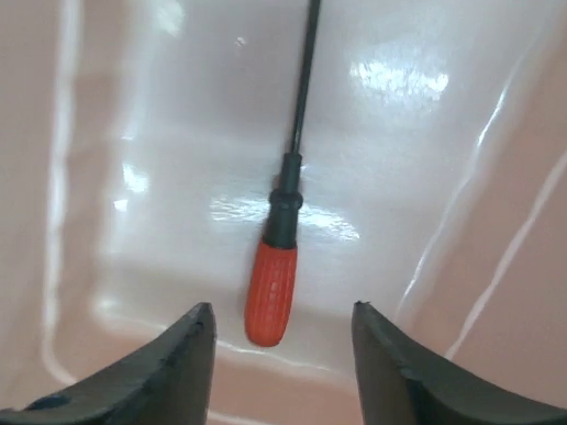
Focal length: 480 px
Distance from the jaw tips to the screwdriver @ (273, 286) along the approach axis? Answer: 59 millimetres
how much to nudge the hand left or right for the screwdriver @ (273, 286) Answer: Left: 7 millimetres
